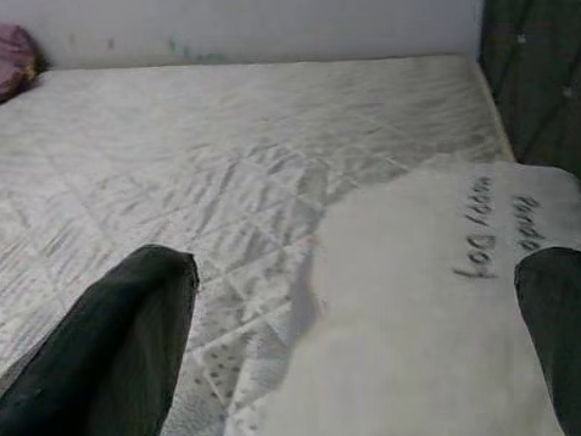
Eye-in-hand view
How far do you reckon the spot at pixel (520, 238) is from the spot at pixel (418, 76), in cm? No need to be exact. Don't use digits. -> eighty-two centimetres
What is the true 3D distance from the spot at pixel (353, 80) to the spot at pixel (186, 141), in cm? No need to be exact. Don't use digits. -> forty-one centimetres
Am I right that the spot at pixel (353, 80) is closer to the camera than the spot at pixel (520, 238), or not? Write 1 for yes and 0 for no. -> 0
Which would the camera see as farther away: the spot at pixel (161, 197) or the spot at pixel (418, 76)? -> the spot at pixel (418, 76)
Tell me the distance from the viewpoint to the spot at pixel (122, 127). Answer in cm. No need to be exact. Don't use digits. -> one hundred nine centimetres
